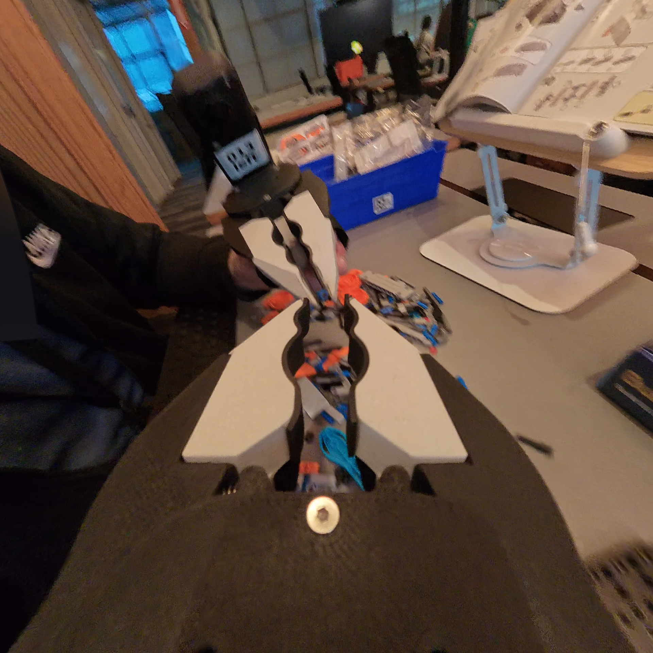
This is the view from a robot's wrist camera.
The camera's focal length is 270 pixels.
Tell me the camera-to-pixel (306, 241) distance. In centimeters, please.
19 cm
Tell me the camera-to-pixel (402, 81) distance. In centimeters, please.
222 cm
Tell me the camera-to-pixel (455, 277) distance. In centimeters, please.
40 cm
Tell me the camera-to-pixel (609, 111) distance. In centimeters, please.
22 cm
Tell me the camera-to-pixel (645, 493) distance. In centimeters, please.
19 cm
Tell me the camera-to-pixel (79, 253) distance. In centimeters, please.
36 cm
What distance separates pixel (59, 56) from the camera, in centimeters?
288 cm
